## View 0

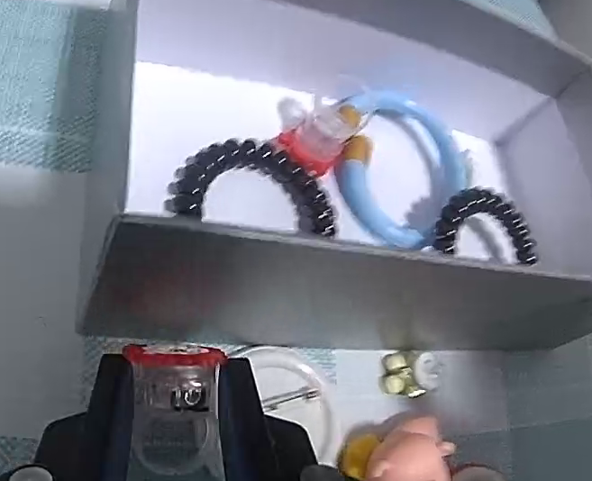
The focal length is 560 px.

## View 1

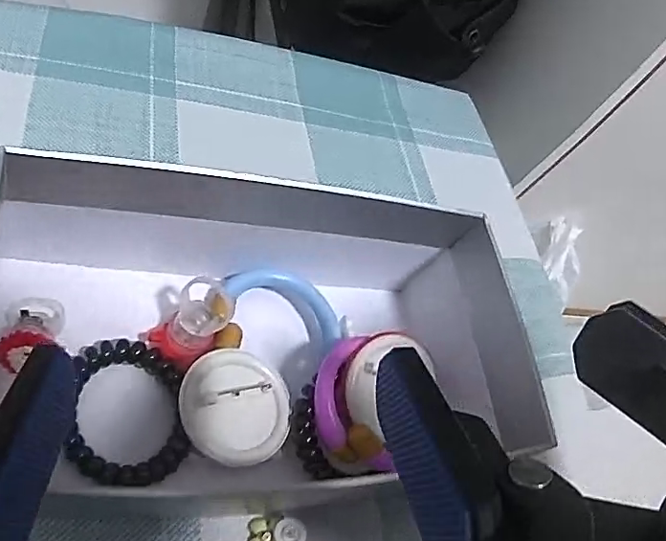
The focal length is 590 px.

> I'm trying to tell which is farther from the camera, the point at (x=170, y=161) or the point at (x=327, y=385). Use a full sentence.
Depth comparison of the point at (x=170, y=161) and the point at (x=327, y=385): the farther is the point at (x=170, y=161).
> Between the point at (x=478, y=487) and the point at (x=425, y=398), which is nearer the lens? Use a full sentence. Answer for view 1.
When the point at (x=425, y=398) and the point at (x=478, y=487) are compared by distance to the camera, the closer is the point at (x=478, y=487).
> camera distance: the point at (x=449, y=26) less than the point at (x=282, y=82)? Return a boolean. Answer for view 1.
false
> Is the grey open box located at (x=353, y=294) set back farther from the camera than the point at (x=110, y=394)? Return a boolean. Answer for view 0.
true
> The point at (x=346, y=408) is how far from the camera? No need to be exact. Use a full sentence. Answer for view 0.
The distance from the camera to the point at (x=346, y=408) is 6 inches.
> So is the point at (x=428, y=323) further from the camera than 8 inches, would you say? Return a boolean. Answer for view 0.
false
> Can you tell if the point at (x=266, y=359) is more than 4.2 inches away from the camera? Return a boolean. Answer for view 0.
true
